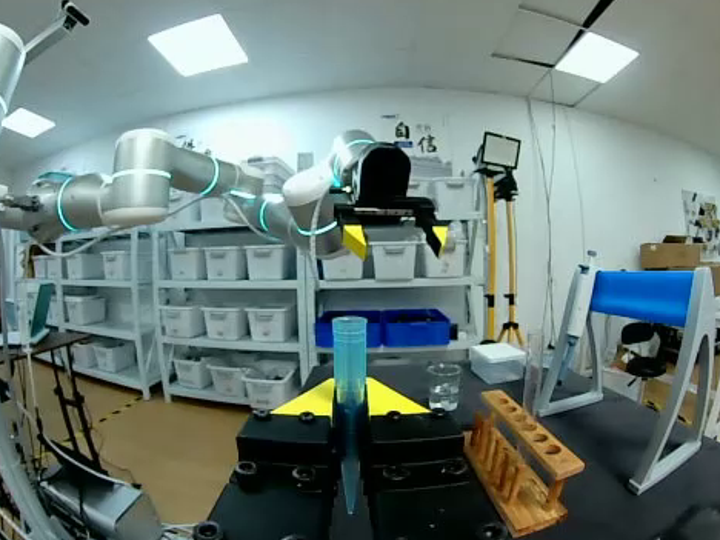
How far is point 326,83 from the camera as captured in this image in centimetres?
249.5

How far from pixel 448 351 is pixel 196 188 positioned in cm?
208.6

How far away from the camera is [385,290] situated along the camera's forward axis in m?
2.58

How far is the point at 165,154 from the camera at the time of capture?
1.681ft

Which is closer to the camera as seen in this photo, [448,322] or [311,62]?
[448,322]

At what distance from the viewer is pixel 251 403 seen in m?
1.96

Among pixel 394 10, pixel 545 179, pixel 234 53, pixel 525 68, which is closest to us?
pixel 394 10

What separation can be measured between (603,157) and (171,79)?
420.0 centimetres

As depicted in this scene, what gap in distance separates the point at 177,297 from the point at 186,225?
82.9 cm

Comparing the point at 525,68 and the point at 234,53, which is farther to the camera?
the point at 525,68

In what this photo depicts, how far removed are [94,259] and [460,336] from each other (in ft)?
10.65

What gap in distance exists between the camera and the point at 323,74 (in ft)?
7.73

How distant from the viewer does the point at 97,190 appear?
46.4cm

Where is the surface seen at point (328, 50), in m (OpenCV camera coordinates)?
(-0.226, -1.633, 2.008)

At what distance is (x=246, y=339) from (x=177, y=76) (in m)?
2.23

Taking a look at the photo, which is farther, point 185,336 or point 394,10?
point 185,336

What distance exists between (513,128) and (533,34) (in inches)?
40.27

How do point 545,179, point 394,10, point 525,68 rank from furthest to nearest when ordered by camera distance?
1. point 545,179
2. point 525,68
3. point 394,10

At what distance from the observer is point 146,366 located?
85.11 inches

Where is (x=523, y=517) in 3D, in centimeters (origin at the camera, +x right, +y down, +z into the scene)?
(17.7, 26.7, 23.9)

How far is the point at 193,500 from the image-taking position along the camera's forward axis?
3.440 ft

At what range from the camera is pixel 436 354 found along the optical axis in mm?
2304

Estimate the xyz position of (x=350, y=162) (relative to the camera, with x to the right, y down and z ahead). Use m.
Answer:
(-0.015, -0.167, 0.486)
